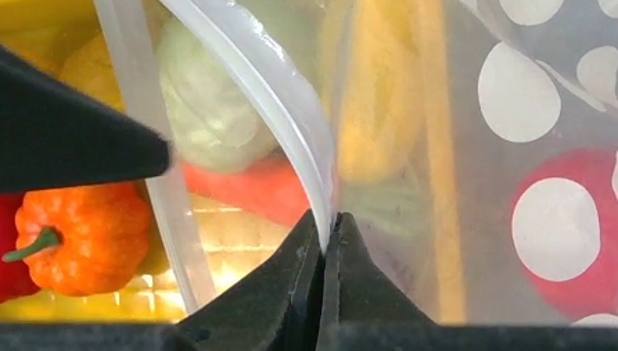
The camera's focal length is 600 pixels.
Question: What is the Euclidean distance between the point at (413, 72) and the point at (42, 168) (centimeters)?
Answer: 17.0 cm

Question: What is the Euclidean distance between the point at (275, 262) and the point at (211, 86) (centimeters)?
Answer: 19.0 cm

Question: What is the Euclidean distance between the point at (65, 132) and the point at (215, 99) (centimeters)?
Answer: 11.6 cm

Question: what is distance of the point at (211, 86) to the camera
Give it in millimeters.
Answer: 283 mm

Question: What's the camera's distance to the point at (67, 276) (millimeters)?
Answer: 376 mm

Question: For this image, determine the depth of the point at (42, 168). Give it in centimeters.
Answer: 18.1 cm

